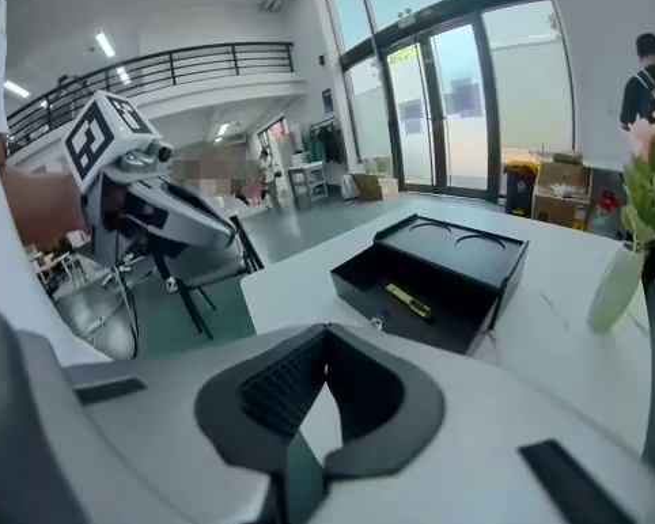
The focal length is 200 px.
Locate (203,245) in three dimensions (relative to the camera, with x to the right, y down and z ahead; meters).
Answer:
(-0.118, -0.013, 0.179)

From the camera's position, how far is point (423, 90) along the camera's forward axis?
2.152 meters

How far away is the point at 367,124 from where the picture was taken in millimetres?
3201

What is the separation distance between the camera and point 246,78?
2.846m

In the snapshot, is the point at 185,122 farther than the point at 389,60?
Yes

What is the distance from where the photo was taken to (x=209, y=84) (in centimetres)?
257.4

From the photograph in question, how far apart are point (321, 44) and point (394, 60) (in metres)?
1.587

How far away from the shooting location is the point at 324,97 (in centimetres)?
325.0

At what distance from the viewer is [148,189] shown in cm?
14.3

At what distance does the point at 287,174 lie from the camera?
3810 millimetres

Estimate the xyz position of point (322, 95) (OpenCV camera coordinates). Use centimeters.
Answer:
(-10.5, -327.6, 326.1)

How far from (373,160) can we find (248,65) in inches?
130.36

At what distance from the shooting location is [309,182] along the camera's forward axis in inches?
139.88

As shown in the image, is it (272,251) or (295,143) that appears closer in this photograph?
(272,251)

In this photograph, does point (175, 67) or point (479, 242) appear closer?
point (479, 242)

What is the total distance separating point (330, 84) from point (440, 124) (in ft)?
7.244

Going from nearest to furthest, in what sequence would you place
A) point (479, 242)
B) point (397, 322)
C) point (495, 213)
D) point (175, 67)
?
point (397, 322) < point (479, 242) < point (495, 213) < point (175, 67)

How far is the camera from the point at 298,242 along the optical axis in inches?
98.53

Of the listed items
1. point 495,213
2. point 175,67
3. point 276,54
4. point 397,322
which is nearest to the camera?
point 397,322

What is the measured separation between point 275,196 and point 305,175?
1.289 meters

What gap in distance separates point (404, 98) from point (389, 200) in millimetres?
1676

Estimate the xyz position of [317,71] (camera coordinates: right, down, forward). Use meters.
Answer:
(-0.217, -3.733, 3.001)

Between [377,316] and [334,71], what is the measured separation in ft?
14.421
